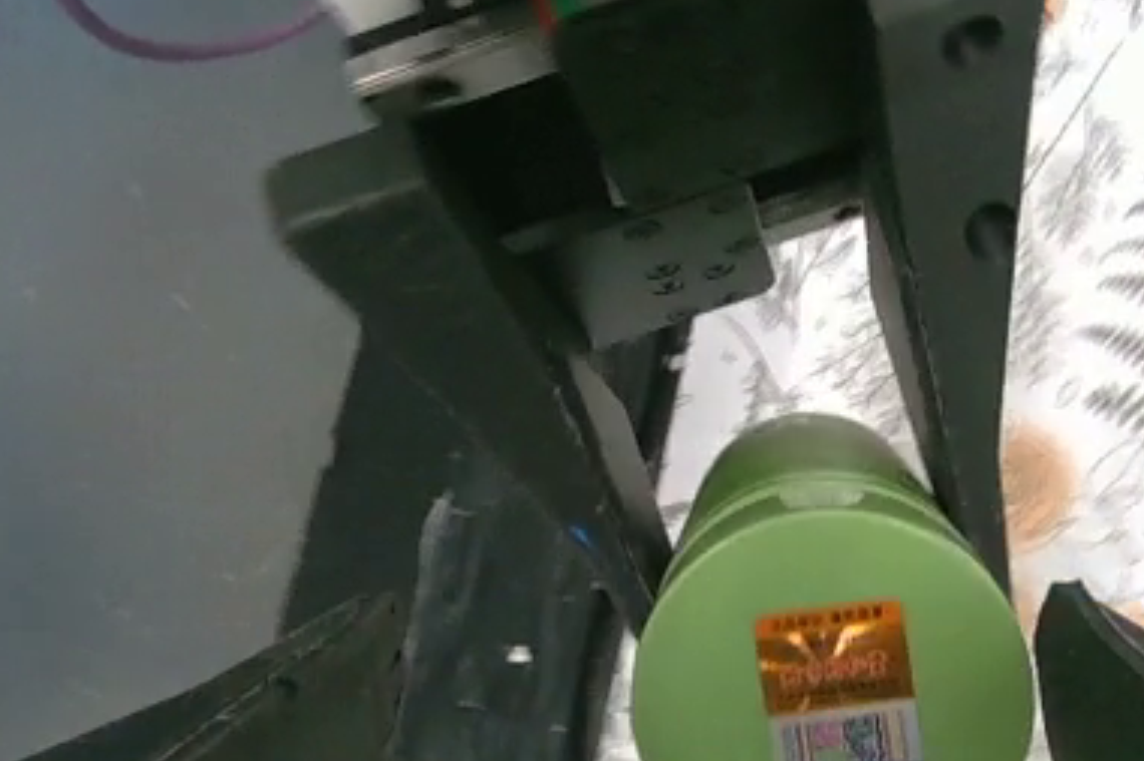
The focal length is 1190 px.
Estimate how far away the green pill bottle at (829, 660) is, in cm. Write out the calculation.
Real size: about 4.9 cm
Endpoints: (661, 596), (1032, 738)
Size in pixels = sqrt((1032 - 661)^2 + (738 - 596)^2) = 397 px
Distance = focal length * real size / size in pixels = 1190 * 4.9 / 397 = 14.7 cm
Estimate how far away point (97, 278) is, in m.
0.495
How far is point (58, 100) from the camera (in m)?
0.530
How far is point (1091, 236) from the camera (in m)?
0.380
